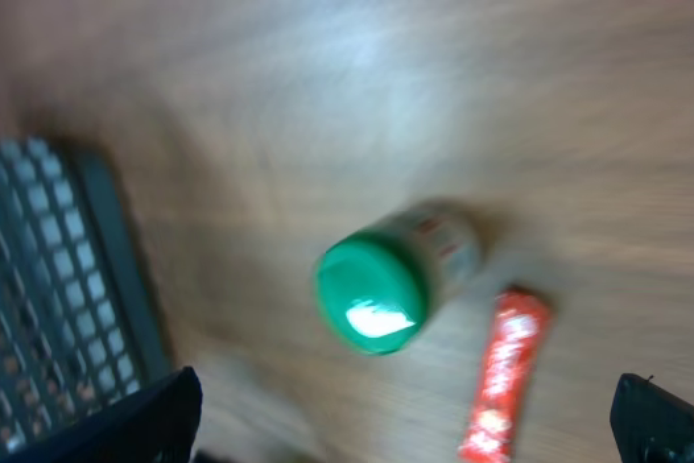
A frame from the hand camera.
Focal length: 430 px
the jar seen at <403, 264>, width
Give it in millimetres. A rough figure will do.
58
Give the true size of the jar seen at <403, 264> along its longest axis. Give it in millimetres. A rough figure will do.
108
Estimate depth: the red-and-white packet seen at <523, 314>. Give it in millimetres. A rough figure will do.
264
